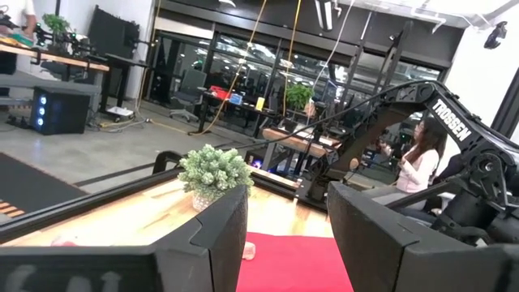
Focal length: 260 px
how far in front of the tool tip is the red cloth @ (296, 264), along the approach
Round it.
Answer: Something like 27 centimetres.
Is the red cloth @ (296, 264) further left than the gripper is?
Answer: Nope.
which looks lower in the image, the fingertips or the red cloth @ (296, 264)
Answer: The red cloth @ (296, 264) is lower in the image.
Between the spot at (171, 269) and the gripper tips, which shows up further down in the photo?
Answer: In the photo, the spot at (171, 269) appears further down.
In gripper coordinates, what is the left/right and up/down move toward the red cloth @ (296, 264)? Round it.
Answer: It's 5 centimetres to the right and 30 centimetres down.
